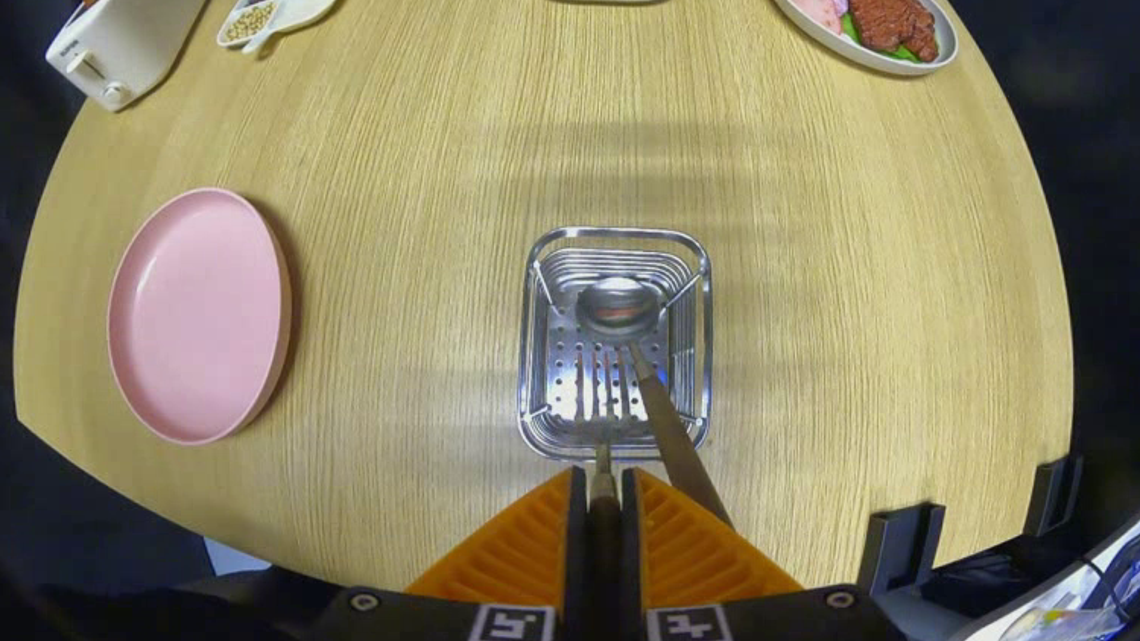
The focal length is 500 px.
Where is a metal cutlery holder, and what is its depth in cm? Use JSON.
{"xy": [544, 316], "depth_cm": 26.7}
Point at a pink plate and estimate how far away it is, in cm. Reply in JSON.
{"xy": [198, 313], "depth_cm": 27.3}
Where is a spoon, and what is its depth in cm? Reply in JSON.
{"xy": [620, 303], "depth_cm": 26.9}
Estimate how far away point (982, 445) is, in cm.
25.1
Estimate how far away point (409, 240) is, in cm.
29.7
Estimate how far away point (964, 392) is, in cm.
26.3
